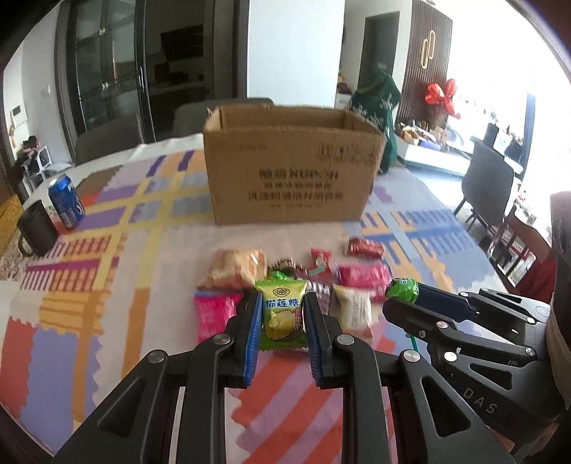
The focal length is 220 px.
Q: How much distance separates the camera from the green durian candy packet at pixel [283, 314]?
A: 4.3 in
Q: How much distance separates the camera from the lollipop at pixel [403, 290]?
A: 5.5 in
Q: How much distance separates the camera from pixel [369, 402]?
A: 1.8 in
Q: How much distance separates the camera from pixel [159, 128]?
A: 107.3 in
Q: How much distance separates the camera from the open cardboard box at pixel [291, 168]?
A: 10.3 in
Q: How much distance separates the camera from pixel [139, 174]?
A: 17.8 in
